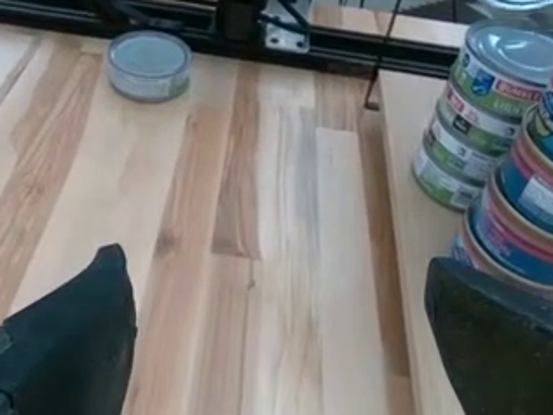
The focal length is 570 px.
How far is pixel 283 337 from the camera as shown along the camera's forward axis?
408mm

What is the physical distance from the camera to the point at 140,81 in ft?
1.788

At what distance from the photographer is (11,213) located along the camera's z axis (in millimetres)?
438

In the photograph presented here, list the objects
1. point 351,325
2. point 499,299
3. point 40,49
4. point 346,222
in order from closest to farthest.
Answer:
point 499,299 → point 351,325 → point 346,222 → point 40,49

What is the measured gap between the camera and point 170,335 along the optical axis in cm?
39.2

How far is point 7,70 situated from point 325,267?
1.273ft

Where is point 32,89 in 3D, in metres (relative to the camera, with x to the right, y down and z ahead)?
(-0.248, -0.119, 0.550)

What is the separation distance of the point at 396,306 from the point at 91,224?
0.812 ft

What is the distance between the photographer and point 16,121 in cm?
51.4

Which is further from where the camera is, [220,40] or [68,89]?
[220,40]

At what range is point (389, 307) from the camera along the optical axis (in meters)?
0.443

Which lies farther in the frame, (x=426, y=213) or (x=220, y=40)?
(x=220, y=40)

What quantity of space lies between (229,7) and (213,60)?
62 millimetres

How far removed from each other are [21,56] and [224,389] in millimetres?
430

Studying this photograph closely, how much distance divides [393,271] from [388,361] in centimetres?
8.4

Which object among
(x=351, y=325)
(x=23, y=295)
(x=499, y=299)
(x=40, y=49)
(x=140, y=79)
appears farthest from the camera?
(x=40, y=49)

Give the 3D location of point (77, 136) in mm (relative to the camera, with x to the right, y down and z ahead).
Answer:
(-187, -66, 515)

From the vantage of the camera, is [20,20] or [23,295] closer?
[23,295]

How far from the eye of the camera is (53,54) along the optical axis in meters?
0.597

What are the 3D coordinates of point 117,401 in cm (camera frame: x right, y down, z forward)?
(-2.6, 3.2, 9.3)

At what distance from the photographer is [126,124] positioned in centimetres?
53.9

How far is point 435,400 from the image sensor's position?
34.8 cm

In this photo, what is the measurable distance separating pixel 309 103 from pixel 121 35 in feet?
0.756
